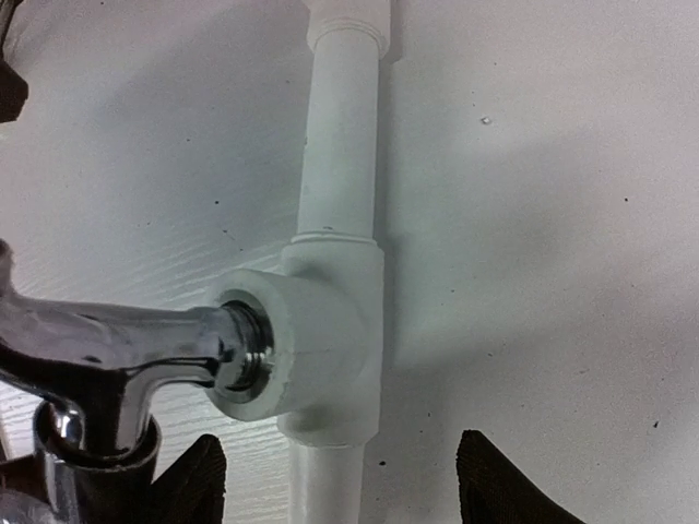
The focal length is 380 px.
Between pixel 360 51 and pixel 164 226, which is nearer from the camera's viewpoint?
pixel 360 51

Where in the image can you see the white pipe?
(341, 164)

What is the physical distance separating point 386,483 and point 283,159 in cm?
13.7

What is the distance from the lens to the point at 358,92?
12.6cm

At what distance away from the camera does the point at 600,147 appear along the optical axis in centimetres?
13.4

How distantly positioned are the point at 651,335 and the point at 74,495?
19.4 cm

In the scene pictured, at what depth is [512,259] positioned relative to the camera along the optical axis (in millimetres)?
134

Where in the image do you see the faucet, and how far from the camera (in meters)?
[120,349], 0.057 meters

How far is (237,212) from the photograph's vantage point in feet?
0.500

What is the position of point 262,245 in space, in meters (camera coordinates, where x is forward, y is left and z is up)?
(0.149, 0.032, 0.007)

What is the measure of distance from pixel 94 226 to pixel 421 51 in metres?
0.181

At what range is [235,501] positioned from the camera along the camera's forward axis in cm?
13.5

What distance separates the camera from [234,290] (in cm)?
8.8

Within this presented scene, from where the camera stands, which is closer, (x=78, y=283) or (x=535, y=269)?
(x=535, y=269)

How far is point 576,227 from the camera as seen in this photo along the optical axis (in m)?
0.131

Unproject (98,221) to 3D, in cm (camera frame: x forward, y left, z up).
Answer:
(16.4, 12.4, 2.1)

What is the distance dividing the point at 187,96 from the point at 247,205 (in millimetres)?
73

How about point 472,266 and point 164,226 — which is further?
point 164,226

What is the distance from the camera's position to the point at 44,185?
176 millimetres
